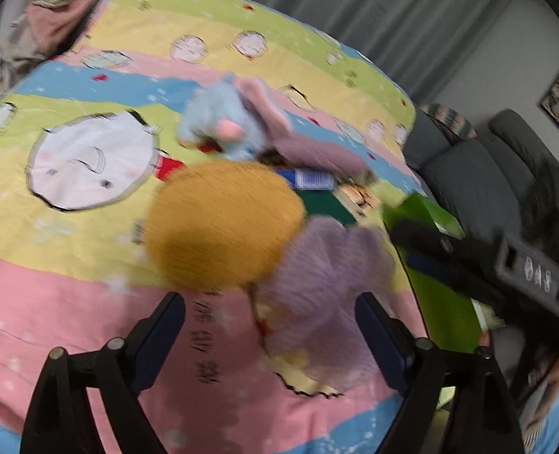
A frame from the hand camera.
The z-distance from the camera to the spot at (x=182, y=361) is 12.2 cm.
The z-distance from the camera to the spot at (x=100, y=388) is 4.0 cm.
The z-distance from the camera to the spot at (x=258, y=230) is 16.0 cm.
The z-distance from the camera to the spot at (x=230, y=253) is 14.8 cm.
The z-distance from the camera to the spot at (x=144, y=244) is 15.8 cm.
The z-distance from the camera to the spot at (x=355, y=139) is 52.5 cm.
